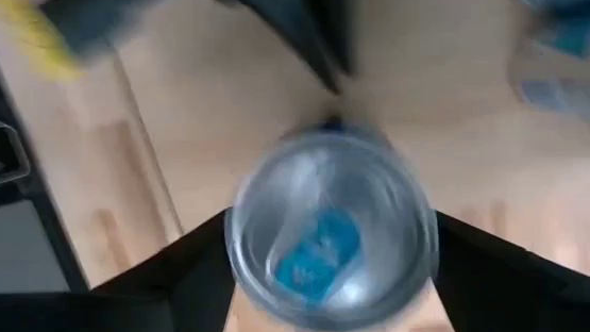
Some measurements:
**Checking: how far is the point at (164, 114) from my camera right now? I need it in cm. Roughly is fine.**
From where the picture was taken, the point at (164, 114) is about 22cm away.

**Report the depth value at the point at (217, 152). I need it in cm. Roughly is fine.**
The distance between the lens and the point at (217, 152) is 23cm.

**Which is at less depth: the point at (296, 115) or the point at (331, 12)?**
Between the point at (331, 12) and the point at (296, 115), the nearer to the camera turns out to be the point at (331, 12).

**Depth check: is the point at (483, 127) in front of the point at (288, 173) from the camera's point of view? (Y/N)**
N

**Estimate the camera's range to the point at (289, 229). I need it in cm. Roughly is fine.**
The image puts the point at (289, 229) at a depth of 9cm.

